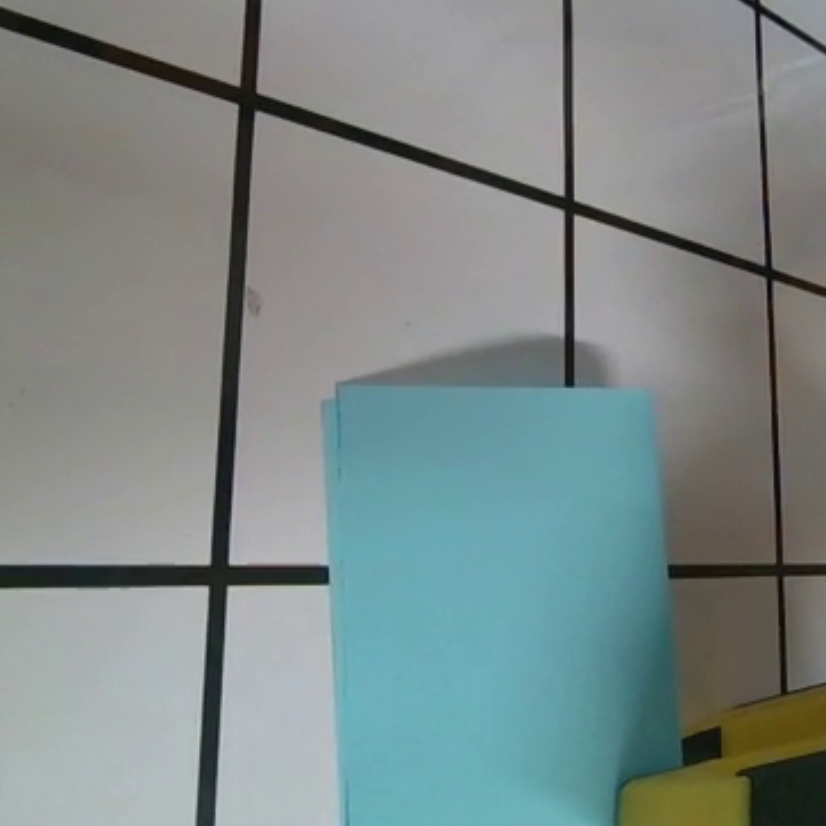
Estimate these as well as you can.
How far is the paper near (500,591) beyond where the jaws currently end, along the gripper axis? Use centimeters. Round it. 10 cm.
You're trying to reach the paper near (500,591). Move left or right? Right.
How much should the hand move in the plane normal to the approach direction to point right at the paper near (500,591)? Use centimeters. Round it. 2 cm to the right, 7 cm down.
